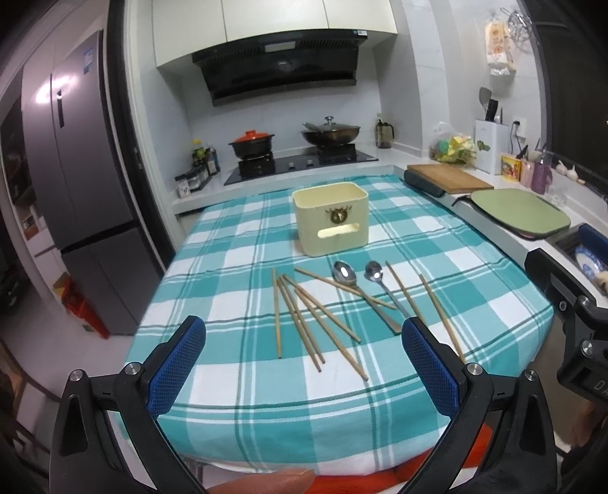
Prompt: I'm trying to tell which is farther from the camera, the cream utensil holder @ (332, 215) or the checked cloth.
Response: The cream utensil holder

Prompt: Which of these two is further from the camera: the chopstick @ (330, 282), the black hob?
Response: The black hob

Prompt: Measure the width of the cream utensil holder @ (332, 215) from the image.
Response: Approx. 0.159 m

